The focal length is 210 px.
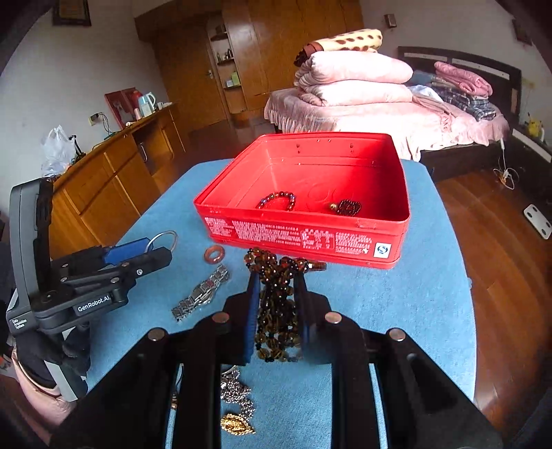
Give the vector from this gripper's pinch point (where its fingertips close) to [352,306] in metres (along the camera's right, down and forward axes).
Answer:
(0.072, 0.040, 0.055)

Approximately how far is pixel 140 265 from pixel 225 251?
0.443 ft

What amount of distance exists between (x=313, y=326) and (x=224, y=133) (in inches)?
126.40

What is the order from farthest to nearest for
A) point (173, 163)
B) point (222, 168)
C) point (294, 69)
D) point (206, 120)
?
1. point (206, 120)
2. point (294, 69)
3. point (173, 163)
4. point (222, 168)

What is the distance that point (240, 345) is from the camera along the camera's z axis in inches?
2.65

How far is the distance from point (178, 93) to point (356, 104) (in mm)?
3454

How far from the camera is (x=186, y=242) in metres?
0.307

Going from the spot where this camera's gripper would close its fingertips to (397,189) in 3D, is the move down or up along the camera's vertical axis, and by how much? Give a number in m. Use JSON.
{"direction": "up", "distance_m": 0.084}

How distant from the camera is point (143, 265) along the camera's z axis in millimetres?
151

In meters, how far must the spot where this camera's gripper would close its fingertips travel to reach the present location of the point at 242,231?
0.130

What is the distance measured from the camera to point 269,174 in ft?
1.329

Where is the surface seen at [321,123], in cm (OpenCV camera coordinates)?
(21.1, -48.6, 90.7)

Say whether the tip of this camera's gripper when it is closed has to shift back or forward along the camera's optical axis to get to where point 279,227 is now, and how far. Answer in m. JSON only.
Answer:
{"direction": "forward", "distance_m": 0.090}

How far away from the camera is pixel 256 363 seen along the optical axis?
0.528 ft

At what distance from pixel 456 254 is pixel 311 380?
0.220 m

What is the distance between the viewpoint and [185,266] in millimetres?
271

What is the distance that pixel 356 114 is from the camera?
32.72 inches

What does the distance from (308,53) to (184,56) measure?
3212mm

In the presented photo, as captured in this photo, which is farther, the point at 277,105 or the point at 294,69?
the point at 294,69

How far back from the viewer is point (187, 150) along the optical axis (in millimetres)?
2211

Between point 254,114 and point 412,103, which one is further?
point 254,114

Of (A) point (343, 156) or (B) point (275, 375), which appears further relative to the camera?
(A) point (343, 156)

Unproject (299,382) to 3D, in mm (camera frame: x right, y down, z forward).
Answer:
(19, 130, 141)

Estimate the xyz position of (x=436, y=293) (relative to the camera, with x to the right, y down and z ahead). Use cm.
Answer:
(16.5, 6.9, 16.5)

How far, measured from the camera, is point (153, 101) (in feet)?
4.983

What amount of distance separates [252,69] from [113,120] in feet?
7.123

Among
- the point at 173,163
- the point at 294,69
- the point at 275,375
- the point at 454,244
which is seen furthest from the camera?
the point at 294,69
